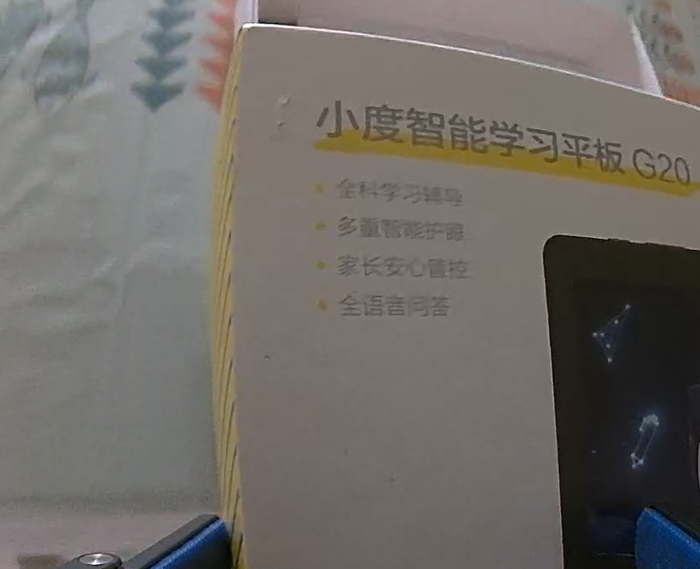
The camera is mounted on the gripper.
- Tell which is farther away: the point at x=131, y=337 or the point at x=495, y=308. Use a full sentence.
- Of the point at x=131, y=337 and the point at x=495, y=308, the more remote from the camera is the point at x=131, y=337.
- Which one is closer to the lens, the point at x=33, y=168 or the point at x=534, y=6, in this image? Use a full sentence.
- Measured from the camera, the closer of the point at x=33, y=168 and the point at x=534, y=6 is the point at x=33, y=168.
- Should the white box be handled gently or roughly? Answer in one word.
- Gently
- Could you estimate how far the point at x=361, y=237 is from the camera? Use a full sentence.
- Relative to the camera, the point at x=361, y=237 sits at a depth of 132 mm.
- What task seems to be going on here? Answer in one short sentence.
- The gripper seems to be approaching or handling a tablet box on a table.
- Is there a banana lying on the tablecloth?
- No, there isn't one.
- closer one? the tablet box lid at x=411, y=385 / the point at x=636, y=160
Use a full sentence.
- In this photo, of the tablet box lid at x=411, y=385 and the point at x=636, y=160, the one closer to the camera is the tablet box lid at x=411, y=385.
